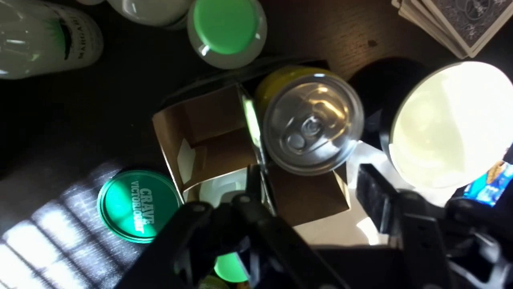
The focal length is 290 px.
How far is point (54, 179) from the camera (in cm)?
29.4
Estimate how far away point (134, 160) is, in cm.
29.5
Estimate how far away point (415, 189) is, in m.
0.333
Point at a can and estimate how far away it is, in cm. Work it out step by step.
Location: (309, 103)
Endpoints: (262, 127), (363, 110)
Size in the image = √((363 − 262)² + (127 − 110)²) = 102 px
Real size ≈ 4.9 cm
Distance from the camera = focal length × real size / size in the image = 290 × 4.9 / 102 = 13.9 cm
